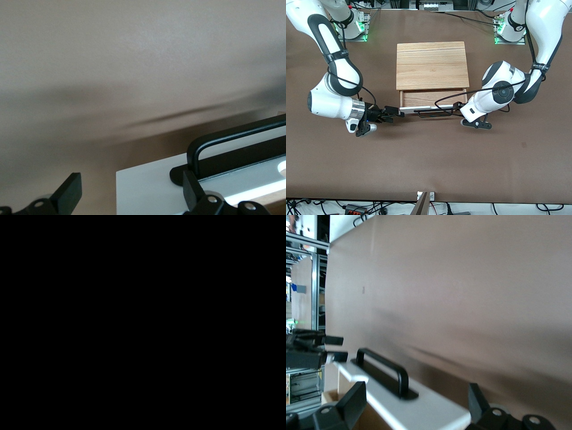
- How far is the handle near x=236, y=132 from where the picture was taken (centimeters)?
= 15.6
- What's the distance from my viewpoint to the surface at x=78, y=196 (centimeters)?
= 14.2
- Who's closer to the camera, the surface at x=254, y=119 or the surface at x=11, y=40?
= surface at x=11, y=40
- How far from the surface at x=175, y=174 is the handle near x=236, y=132 (centimeters)?
= 7.3
